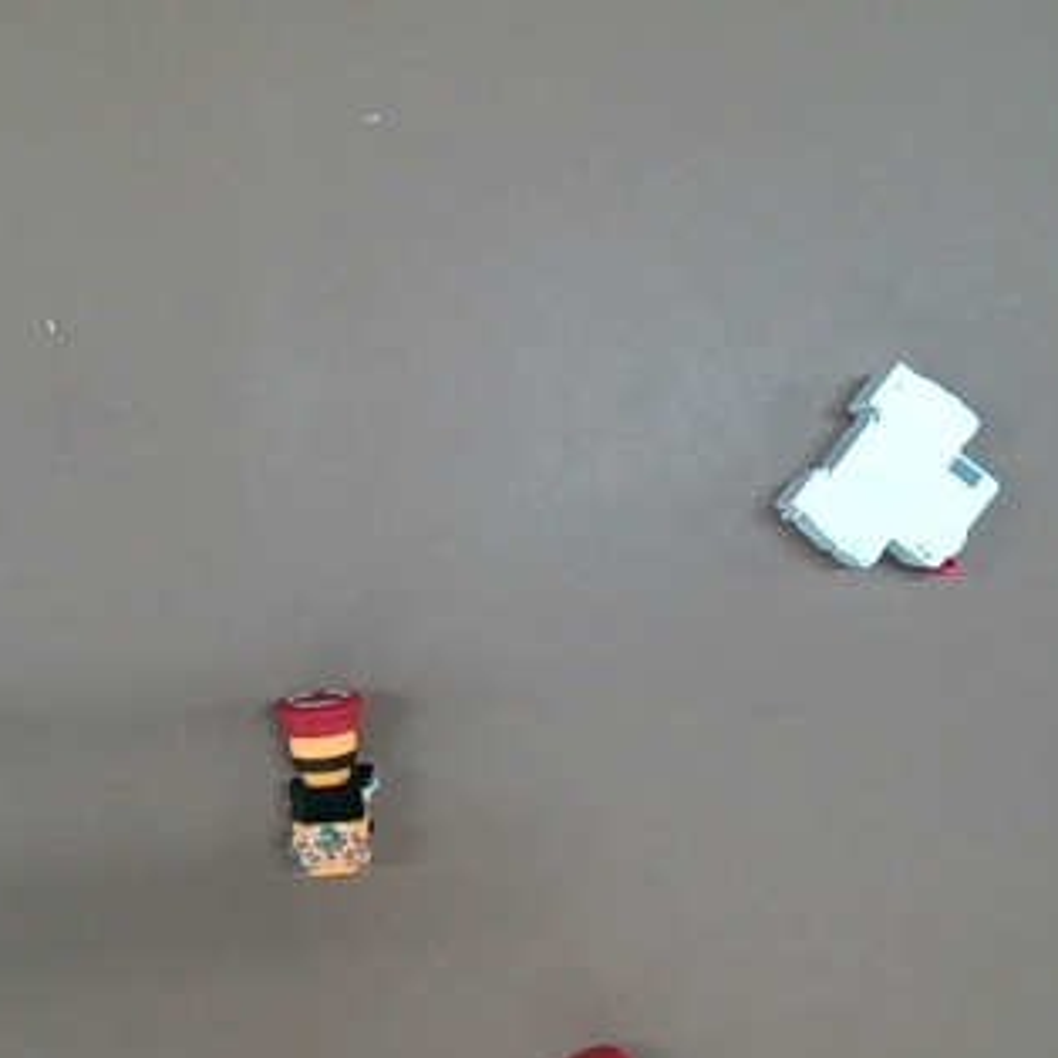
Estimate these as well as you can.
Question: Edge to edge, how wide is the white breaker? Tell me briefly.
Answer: I'd estimate 2.7 inches.

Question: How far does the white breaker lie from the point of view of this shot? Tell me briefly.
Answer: That's 21.3 inches.

